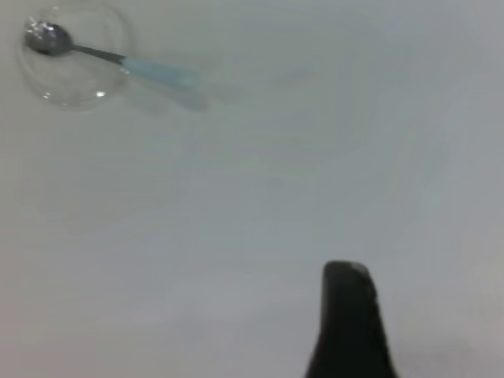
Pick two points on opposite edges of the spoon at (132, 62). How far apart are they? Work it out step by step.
Physical size ≈ 13.3 cm
Endpoints: (25, 32), (197, 81)
Size in pixels = √((197 - 25)² + (81 - 32)²) = 179 px
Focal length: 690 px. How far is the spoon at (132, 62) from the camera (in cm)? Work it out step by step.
Depth = focal length · physical size / size in pixels = 690 · 13.3 / 179 = 51.3 cm
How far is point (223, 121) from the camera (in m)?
0.496
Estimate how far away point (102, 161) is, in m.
0.491
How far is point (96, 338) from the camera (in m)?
0.453
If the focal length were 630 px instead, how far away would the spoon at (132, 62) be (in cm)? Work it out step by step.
Depth = focal length · physical size / size in pixels = 630 · 13.3 / 179 = 46.8 cm
